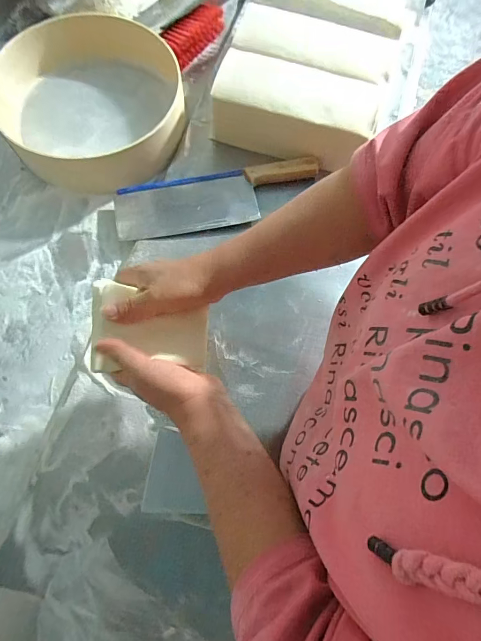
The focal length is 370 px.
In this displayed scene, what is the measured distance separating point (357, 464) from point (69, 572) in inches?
14.51

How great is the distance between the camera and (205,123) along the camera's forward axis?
0.642m

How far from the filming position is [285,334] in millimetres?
528

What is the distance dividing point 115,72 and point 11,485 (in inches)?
26.50

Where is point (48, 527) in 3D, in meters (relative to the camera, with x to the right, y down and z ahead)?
(-0.226, 0.250, 0.443)

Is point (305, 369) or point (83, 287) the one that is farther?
point (83, 287)

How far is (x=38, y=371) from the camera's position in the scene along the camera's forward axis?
52.7cm

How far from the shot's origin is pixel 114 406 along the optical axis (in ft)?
1.614

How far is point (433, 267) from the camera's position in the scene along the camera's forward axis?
22.0 cm

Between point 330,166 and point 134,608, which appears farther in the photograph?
point 330,166

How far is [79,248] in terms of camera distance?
590mm

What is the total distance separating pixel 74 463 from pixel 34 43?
0.660 meters

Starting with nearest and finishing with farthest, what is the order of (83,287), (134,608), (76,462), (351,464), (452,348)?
(452,348) → (351,464) → (134,608) → (76,462) → (83,287)

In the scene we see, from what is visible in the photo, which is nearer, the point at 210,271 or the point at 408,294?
the point at 408,294

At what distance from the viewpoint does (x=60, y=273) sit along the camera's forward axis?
0.574 metres

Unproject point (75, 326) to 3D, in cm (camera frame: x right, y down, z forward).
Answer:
(-23.3, 1.2, 54.6)

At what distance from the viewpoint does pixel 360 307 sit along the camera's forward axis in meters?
0.339

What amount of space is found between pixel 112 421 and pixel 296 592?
32.4 cm

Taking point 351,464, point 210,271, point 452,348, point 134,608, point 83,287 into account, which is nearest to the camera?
point 452,348

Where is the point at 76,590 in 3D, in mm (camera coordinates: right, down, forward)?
(-174, 291, 392)

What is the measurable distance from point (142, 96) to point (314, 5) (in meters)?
0.318

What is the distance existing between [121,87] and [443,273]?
0.687m

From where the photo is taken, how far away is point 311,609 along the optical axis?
228 millimetres
